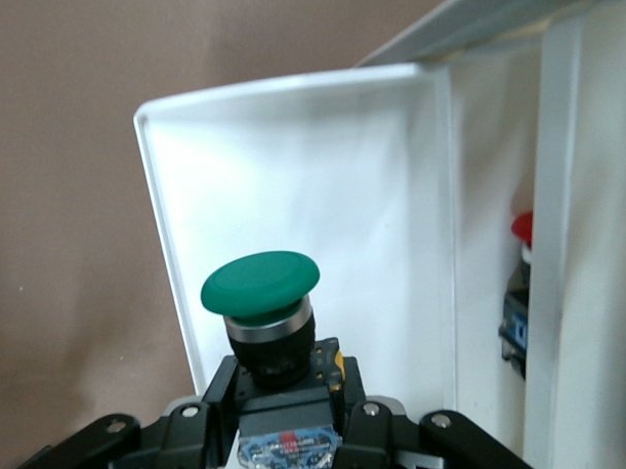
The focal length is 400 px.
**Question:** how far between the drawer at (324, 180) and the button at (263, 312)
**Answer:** It's about 5.4 in.

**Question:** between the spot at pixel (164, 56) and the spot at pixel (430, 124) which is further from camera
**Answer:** The spot at pixel (164, 56), by depth.

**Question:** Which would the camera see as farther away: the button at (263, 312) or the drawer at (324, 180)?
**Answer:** That's the drawer.

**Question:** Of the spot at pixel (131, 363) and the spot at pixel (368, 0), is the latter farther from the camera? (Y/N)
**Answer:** N.

